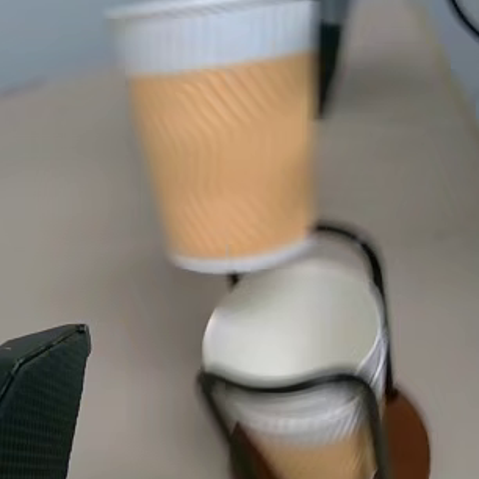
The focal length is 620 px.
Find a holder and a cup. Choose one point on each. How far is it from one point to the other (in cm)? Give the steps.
Holder: at (398, 431), depth ≈ 30.8 cm
Cup: at (219, 63), depth ≈ 19.5 cm
Gap in the image plane ≈ 16.6 cm
Depth gap = 30.8 - 19.5 = 11.3 cm
Straight-line distance = √(gap in the image plane² + depth gap²) = √(16.6² + 11.3²) = 20.1 cm
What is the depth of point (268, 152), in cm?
21.2
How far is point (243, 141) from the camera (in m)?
0.208
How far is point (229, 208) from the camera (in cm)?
21.9
